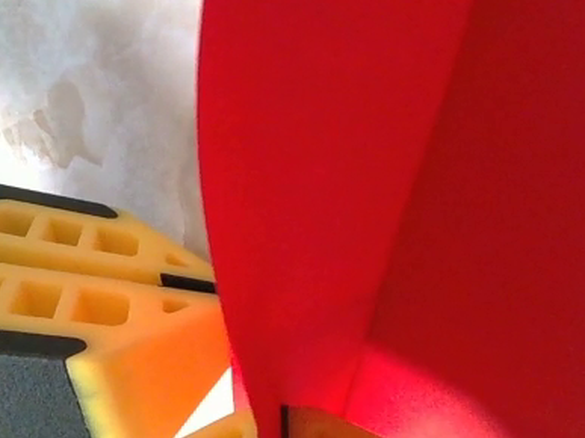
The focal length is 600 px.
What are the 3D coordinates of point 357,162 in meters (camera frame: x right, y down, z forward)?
(0.009, -0.007, 0.079)

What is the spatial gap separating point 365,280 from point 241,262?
0.085 ft

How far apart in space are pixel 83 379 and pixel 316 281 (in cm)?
4.6

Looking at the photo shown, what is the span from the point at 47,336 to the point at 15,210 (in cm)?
4.2

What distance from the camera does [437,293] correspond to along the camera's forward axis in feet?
0.30

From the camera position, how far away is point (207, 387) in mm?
124

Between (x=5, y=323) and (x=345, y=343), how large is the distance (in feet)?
0.19

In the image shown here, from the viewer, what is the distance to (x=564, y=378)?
0.08 metres

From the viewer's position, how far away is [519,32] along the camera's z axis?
0.07m

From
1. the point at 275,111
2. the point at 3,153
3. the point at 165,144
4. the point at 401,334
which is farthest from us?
the point at 3,153

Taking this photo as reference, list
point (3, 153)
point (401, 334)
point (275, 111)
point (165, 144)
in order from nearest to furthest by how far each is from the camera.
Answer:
point (275, 111) → point (401, 334) → point (165, 144) → point (3, 153)

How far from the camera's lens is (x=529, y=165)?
0.252ft

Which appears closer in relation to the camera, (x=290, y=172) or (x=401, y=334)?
(x=290, y=172)

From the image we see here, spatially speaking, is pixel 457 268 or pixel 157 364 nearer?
pixel 457 268

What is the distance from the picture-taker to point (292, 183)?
0.07 meters

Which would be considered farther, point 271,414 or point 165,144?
point 165,144

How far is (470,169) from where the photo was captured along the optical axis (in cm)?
8.2

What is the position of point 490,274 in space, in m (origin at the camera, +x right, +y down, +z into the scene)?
(0.028, 0.008, 0.085)

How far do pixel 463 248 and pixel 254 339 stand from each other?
33mm

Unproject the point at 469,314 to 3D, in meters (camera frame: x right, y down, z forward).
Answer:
(0.026, 0.014, 0.089)

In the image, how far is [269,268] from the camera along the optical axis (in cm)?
7.7

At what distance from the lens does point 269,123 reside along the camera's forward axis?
0.227ft

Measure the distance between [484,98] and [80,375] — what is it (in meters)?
0.08
